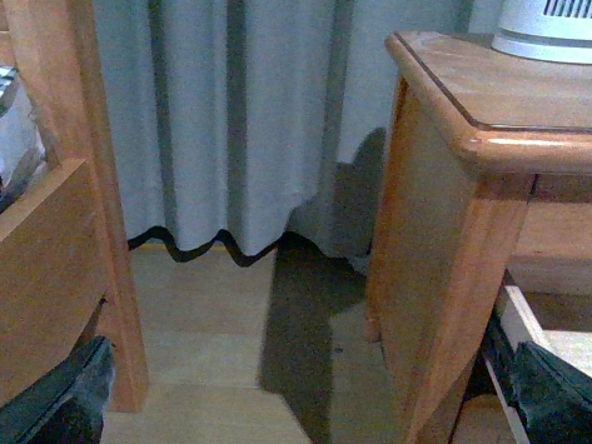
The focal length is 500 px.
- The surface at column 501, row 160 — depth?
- 31.1 centimetres
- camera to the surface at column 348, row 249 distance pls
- 103.0 centimetres
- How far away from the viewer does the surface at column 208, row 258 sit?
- 108.4 centimetres
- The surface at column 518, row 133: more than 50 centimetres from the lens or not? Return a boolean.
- False
